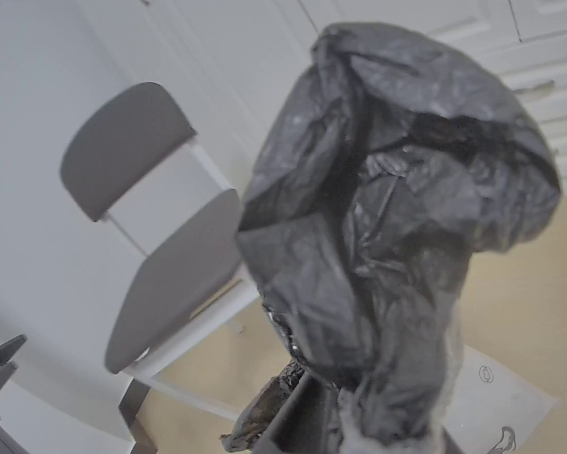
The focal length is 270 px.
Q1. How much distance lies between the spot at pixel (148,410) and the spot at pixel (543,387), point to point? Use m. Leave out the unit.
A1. 1.360

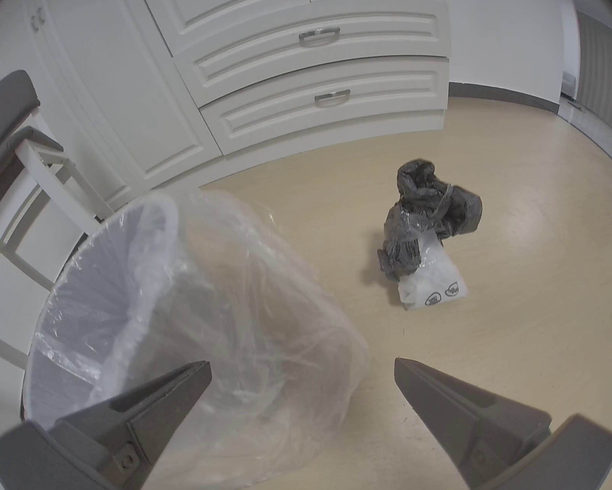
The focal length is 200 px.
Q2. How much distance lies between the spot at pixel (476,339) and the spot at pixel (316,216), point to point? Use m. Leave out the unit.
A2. 0.369

